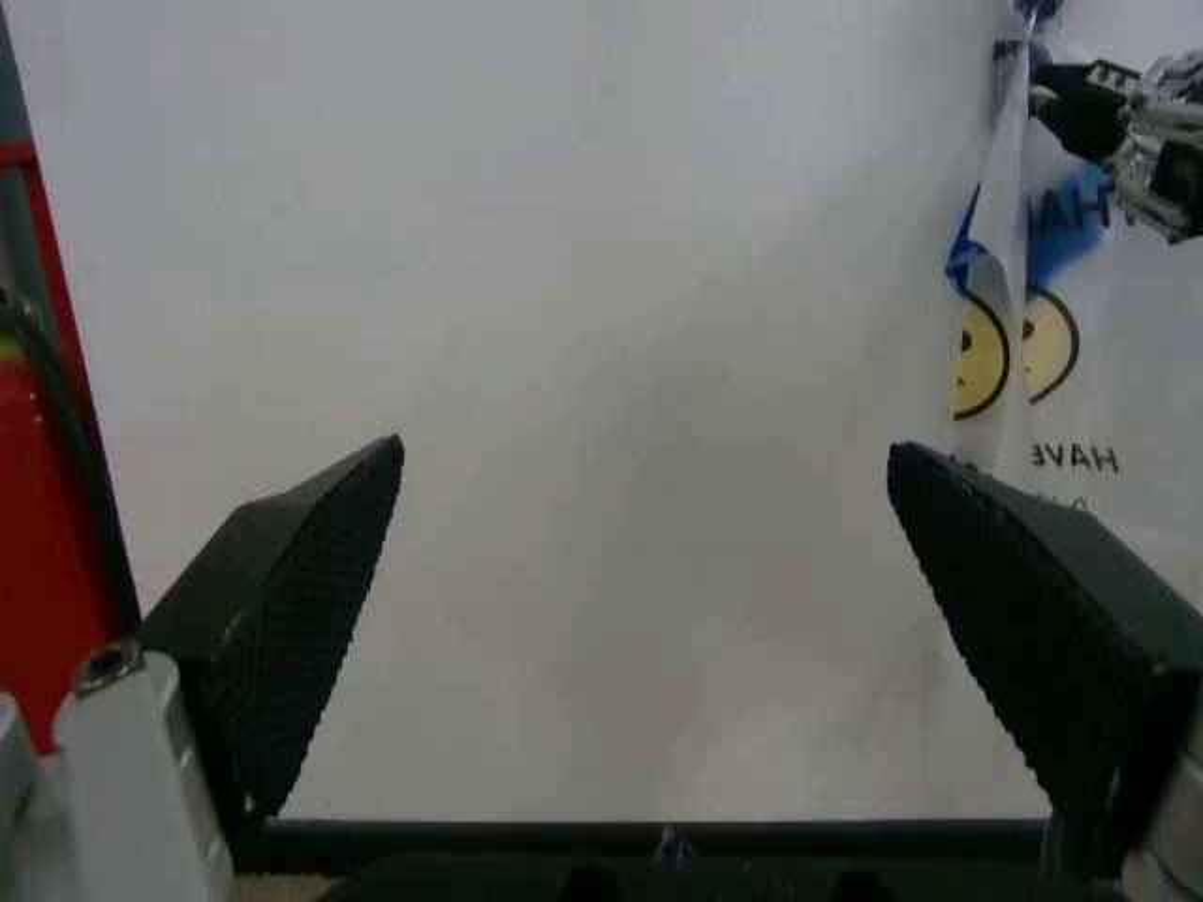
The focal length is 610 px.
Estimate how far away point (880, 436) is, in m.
0.521
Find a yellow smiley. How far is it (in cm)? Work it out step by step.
Pixel: (984, 361)
Endpoints: (959, 355), (1008, 361)
Size in the image = √((1008 - 959)² + (361 - 355)²) = 49 px
Real size ≈ 4.1 cm
Distance = focal length · real size / size in the image = 610 · 4.1 / 49 = 51.0 cm
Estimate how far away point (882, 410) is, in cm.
51.6
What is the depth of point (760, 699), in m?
0.583
